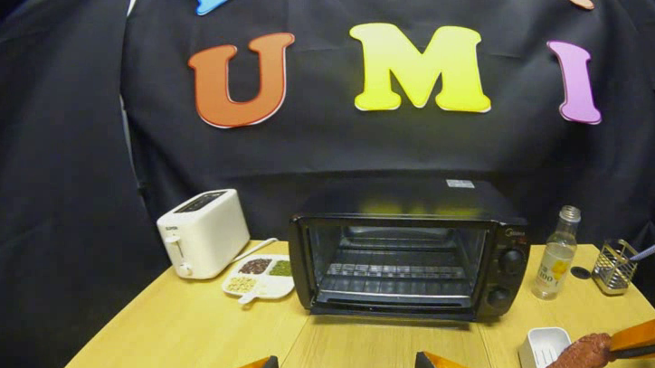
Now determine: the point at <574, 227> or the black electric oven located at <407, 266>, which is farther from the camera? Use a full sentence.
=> Measured from the camera, the farther of the point at <574, 227> and the black electric oven located at <407, 266> is the black electric oven located at <407, 266>.
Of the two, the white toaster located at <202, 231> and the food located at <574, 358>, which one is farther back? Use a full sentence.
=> In this photo, of the white toaster located at <202, 231> and the food located at <574, 358>, the more distant one is the white toaster.
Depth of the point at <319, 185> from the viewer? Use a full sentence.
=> In this image, the depth of the point at <319, 185> is roughly 719 mm.
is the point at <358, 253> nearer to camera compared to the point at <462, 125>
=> yes
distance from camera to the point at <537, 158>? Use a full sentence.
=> Along the camera's viewing axis, the point at <537, 158> is 608 mm out.
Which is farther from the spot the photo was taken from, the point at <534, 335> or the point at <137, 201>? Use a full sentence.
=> Of the point at <534, 335> and the point at <137, 201>, the more remote from the camera is the point at <137, 201>.
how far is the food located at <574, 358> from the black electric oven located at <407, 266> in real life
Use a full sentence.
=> The distance of the black electric oven located at <407, 266> from the food located at <574, 358> is about 333 mm.
